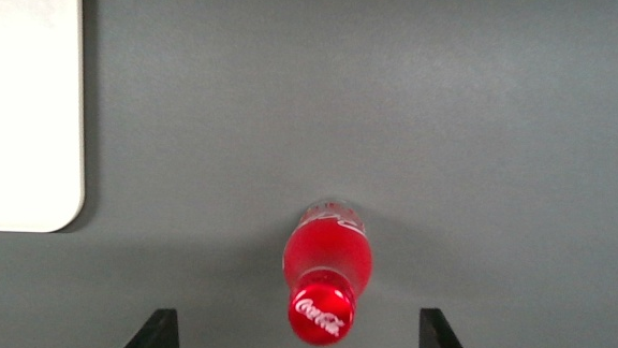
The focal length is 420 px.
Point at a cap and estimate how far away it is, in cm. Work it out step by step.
Location: (323, 300)
Opposite edges: (321, 270), (321, 345)
Size in pixels = 345 - 270 = 75 px
Actual size ≈ 3.1 cm
Distance = focal length · actual size / size in pixels = 420 · 3.1 / 75 = 17.4 cm
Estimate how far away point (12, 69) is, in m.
0.345
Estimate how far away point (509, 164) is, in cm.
33.8
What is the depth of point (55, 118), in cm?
34.6
